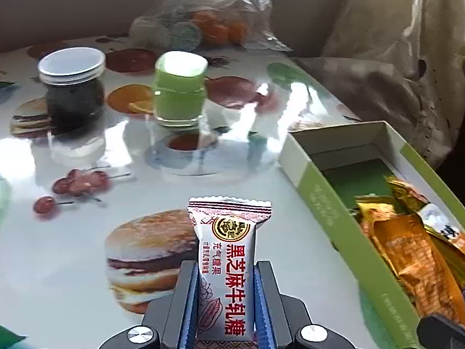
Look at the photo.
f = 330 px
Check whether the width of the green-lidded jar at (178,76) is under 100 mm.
yes

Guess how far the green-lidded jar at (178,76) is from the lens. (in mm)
289 mm

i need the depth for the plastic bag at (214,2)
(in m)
0.41 m

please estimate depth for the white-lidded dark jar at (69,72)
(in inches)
11 in

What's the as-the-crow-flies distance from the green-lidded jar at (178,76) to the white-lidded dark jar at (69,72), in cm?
11 cm

